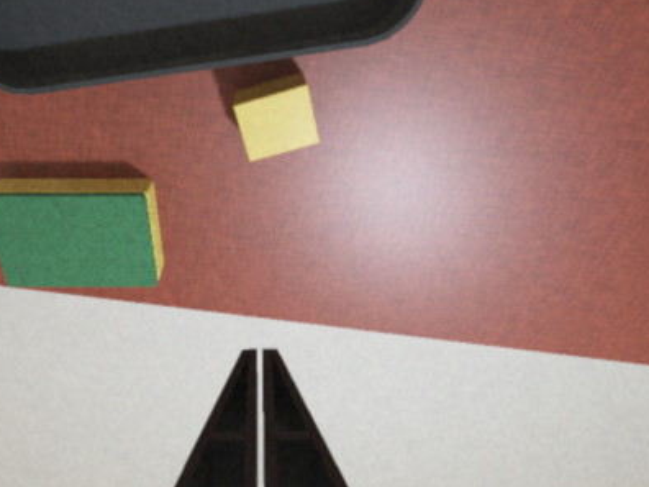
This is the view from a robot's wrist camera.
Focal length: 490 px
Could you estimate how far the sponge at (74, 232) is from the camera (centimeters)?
Approx. 32.2 centimeters

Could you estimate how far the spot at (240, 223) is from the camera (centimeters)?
Approx. 37.0 centimeters

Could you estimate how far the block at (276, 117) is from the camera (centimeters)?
Approx. 29.6 centimeters

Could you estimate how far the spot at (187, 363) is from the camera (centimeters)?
Approx. 140.2 centimeters

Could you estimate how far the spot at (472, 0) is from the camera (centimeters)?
Approx. 32.2 centimeters

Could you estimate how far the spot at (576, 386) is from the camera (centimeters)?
Approx. 161.5 centimeters

